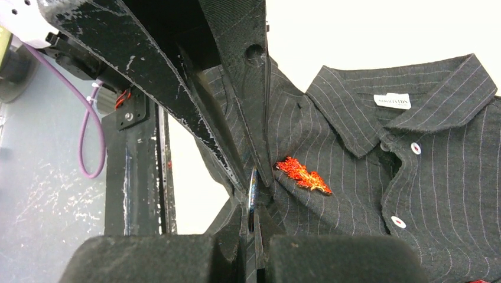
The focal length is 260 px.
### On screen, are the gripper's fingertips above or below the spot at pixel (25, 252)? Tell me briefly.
The gripper's fingertips appear above the spot at pixel (25, 252) in the image.

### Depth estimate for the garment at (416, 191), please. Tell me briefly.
22.8 cm.

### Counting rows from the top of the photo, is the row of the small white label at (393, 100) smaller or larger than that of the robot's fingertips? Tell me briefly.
The row number is smaller for the small white label at (393, 100).

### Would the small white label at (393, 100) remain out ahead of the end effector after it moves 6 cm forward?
Yep

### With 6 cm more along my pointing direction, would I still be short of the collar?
Yep

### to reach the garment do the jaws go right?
Yep

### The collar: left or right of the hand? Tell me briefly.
Looks like right.

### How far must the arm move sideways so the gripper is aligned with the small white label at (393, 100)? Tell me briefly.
My estimate is 14.6 cm to the right.

